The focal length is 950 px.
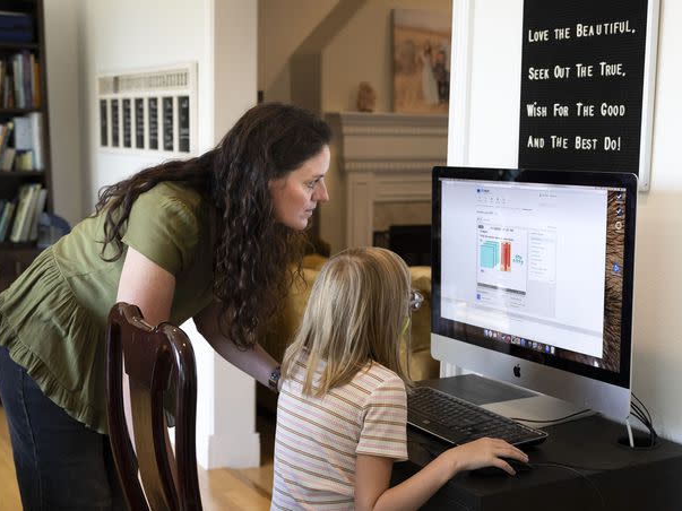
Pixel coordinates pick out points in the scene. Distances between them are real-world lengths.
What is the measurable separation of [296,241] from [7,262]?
300 centimetres

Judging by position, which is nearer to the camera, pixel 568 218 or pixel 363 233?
pixel 568 218

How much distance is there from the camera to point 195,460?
1.35 m

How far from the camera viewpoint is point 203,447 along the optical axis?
12.8 ft

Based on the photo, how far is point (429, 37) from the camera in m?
6.12

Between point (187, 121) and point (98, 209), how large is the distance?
6.59 ft

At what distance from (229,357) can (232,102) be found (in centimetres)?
183

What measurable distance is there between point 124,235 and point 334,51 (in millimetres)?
4196

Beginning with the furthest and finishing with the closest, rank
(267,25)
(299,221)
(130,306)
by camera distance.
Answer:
(267,25) > (299,221) > (130,306)

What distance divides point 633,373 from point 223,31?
2250mm

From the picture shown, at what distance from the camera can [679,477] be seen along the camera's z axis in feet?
5.82

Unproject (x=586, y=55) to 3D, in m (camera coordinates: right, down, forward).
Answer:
(0.52, -0.42, 2.01)

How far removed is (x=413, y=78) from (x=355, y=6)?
1.03 meters

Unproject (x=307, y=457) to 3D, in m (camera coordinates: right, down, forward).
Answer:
(-0.06, 0.36, 1.72)

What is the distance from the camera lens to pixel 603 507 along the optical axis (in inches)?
66.2

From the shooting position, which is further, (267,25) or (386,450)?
(267,25)

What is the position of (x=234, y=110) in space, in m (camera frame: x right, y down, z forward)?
(-0.41, -0.56, 3.68)

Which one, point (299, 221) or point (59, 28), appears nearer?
point (299, 221)

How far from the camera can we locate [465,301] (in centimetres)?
213

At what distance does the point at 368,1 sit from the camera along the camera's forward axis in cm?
584

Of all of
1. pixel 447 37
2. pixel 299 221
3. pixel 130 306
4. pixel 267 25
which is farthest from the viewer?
pixel 447 37

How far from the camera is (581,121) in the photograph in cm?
203

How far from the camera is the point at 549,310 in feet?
6.27
